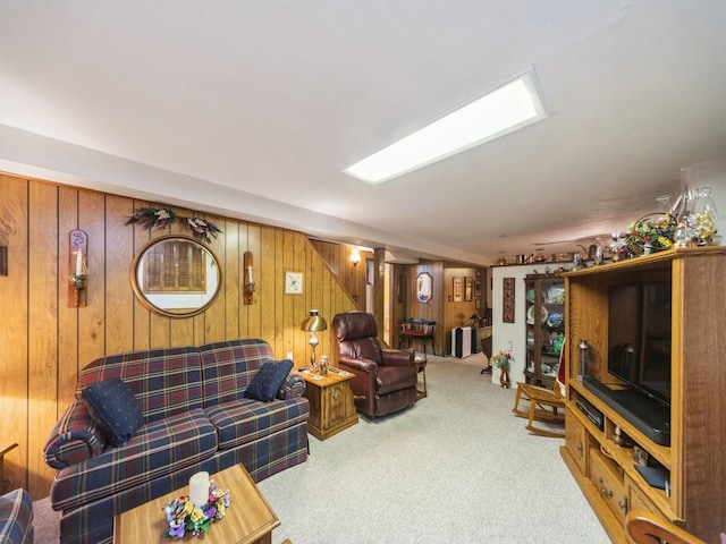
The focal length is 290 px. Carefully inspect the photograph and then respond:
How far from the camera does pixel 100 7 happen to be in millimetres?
936

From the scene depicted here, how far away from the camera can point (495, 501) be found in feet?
6.60

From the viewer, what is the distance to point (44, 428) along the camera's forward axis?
6.82 ft

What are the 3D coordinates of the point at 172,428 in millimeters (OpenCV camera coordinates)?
(-1348, 1115, 2039)

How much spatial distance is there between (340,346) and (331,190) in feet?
6.76

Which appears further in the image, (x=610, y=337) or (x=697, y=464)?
(x=610, y=337)

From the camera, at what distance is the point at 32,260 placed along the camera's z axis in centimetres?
205

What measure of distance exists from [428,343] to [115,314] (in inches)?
233

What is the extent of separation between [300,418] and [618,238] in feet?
9.03

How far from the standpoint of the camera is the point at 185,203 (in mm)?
2520

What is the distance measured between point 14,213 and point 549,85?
3.34 metres

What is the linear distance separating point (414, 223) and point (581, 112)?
8.05 ft

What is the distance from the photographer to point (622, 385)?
234 centimetres

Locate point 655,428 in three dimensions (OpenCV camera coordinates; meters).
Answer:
(1.51, 0.81, 1.49)

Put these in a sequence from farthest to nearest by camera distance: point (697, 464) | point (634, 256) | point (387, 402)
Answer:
point (387, 402) → point (634, 256) → point (697, 464)

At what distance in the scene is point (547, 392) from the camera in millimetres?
3113

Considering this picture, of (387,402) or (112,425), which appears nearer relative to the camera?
(112,425)

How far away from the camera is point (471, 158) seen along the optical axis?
1.92 m

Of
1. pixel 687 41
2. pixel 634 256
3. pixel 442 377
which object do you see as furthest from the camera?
pixel 442 377

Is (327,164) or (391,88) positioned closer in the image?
(391,88)

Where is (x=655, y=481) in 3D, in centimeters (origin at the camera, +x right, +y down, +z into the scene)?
(149, 107, 147)

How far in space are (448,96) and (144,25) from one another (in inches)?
47.7

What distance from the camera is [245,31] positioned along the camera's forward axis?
39.8 inches
